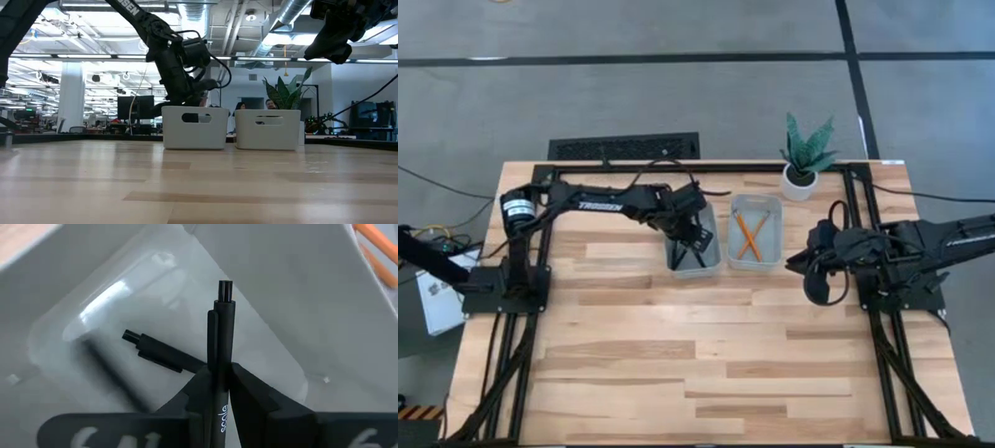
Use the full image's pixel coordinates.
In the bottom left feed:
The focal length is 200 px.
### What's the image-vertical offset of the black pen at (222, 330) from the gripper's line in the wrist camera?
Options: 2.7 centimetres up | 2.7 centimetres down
2.7 centimetres up

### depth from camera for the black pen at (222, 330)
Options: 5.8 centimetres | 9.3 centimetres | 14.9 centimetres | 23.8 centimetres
9.3 centimetres

